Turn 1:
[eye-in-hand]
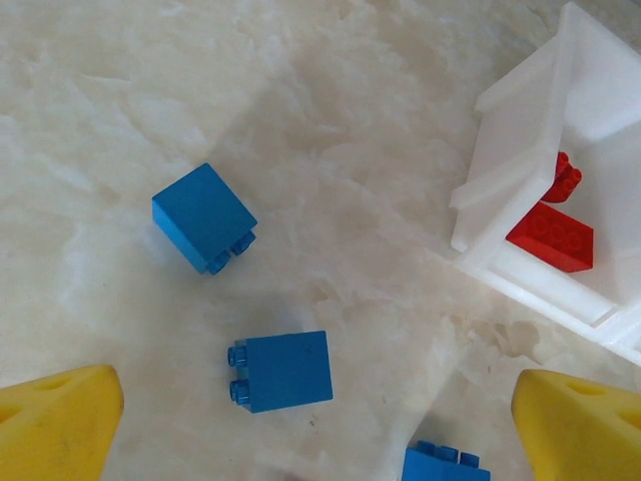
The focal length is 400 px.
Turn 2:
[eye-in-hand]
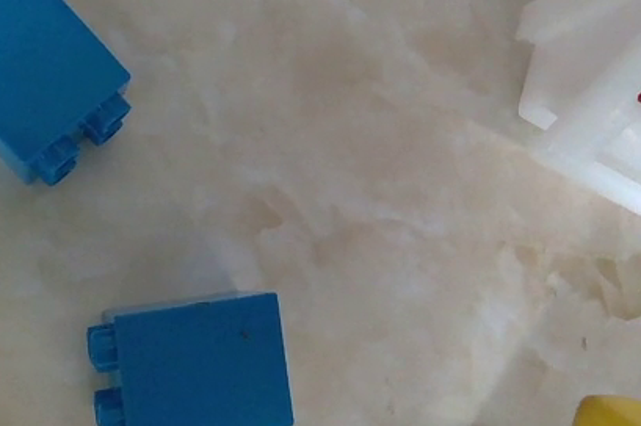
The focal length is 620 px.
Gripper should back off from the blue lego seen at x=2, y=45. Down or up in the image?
down
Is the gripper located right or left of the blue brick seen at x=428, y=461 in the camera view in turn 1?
left
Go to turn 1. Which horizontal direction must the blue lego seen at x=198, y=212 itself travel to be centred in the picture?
right
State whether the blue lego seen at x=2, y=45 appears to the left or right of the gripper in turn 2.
left
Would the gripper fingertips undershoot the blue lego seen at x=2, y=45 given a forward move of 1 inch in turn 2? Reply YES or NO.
YES
